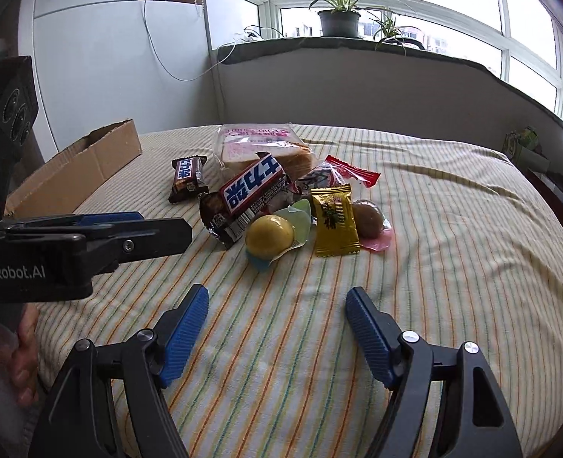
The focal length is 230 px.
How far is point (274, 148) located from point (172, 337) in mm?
161

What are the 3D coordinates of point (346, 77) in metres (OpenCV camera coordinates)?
(0.202, -0.459, 0.581)

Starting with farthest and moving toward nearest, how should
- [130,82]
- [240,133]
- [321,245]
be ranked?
[130,82], [240,133], [321,245]

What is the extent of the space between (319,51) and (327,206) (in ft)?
2.192

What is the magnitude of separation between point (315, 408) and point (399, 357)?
42 mm

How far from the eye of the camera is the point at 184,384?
0.084 metres

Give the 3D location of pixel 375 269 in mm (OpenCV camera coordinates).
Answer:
(56, 24, 130)

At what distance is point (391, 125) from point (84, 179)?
78.2cm

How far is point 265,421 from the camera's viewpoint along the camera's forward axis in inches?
2.86

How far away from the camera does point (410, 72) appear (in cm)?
50.0

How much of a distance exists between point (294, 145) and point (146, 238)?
14.6 cm

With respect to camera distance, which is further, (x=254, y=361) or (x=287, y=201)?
(x=287, y=201)

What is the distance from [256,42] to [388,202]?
28.43 inches

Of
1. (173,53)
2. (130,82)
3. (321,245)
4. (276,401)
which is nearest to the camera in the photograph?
(276,401)

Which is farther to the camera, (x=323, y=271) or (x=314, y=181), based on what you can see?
(x=314, y=181)

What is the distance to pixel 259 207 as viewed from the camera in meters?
0.158

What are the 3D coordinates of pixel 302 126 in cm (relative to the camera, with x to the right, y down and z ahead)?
(3.3, -16.0, 33.8)

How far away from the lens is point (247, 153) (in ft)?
0.611

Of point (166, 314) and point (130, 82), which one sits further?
point (130, 82)

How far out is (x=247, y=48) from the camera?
0.593 m

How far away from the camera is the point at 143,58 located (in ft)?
1.288

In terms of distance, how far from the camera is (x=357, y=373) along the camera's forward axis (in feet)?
0.283

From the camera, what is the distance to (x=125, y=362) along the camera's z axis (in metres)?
0.054
